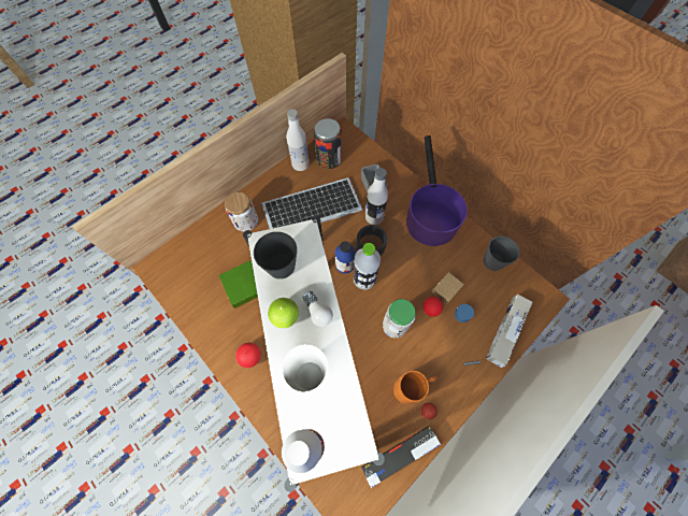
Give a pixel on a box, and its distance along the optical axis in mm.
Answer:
[509, 331], 1018 mm

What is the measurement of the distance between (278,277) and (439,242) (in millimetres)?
566

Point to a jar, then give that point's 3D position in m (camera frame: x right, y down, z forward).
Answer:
[328, 143], at (-0.049, -0.357, 1.164)

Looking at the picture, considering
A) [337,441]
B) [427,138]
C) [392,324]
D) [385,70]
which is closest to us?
[337,441]

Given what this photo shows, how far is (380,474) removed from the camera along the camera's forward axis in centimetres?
88.0

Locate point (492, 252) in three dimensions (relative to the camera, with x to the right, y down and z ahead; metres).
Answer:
(0.458, -0.018, 1.149)

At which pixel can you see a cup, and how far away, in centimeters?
(501, 253), 113.7 centimeters

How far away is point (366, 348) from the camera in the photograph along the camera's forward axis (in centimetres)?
103.6

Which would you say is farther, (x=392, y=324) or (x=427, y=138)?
(x=427, y=138)

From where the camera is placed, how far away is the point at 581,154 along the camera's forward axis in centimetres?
101.6

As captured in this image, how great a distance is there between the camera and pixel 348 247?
1.017 metres

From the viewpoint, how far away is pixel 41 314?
1.868m

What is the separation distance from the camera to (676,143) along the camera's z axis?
2.723ft

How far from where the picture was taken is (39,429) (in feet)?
5.426

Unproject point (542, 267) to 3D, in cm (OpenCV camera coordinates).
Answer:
(75.9, 3.5, 142.7)

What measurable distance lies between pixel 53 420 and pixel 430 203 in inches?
73.92

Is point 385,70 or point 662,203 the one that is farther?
point 385,70

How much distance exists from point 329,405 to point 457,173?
1073mm

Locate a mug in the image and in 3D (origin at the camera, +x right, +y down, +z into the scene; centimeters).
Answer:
[412, 387], at (18.1, 34.4, 99.0)

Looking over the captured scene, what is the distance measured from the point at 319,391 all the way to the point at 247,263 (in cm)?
52.2

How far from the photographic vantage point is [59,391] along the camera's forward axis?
5.637 ft
